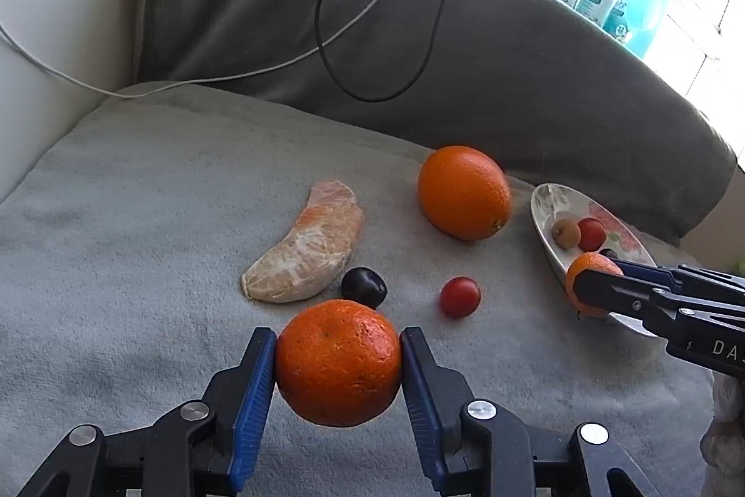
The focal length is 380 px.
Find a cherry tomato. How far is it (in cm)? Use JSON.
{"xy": [462, 295], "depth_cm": 21.0}
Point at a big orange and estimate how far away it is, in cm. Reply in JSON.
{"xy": [337, 352], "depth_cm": 10.1}
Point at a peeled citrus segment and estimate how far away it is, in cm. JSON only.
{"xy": [309, 258], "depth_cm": 19.5}
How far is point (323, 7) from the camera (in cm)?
29.3
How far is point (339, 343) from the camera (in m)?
0.102
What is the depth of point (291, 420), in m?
0.147
